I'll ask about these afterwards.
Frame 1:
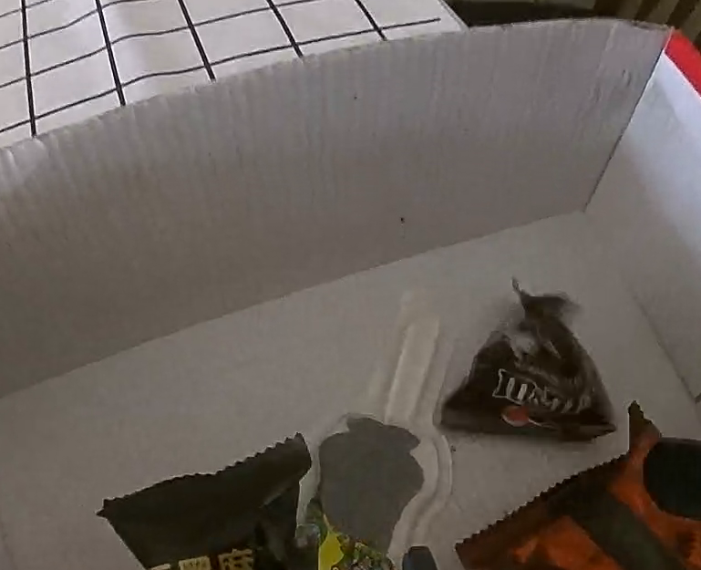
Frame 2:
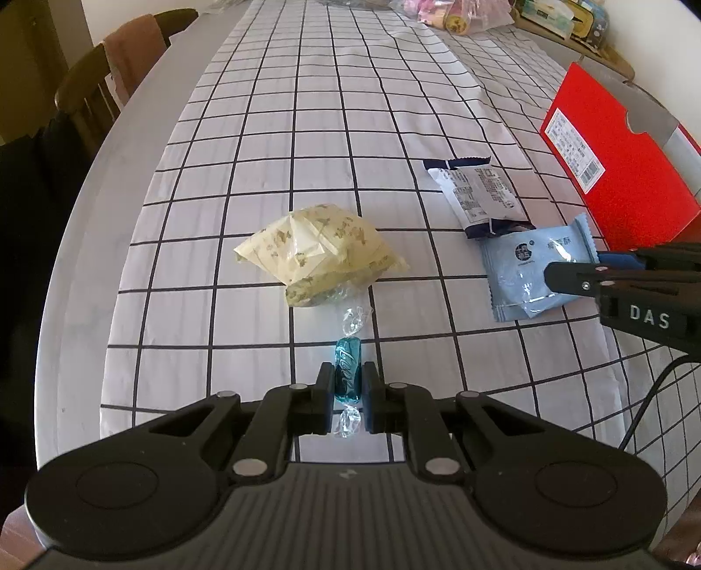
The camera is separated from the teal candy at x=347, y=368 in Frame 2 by 141 mm.
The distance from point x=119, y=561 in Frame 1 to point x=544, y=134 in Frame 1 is 212 mm.
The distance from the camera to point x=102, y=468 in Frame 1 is 225 mm.
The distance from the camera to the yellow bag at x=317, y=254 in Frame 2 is 152 mm.
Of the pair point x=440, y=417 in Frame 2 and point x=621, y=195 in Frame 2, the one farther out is point x=621, y=195 in Frame 2.
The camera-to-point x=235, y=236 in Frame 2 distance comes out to 208 mm.
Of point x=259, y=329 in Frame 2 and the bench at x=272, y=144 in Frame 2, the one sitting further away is the bench at x=272, y=144 in Frame 2.
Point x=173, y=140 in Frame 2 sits 253 mm from the camera.
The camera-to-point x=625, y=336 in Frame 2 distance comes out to 194 mm.
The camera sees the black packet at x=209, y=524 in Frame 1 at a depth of 151 mm.
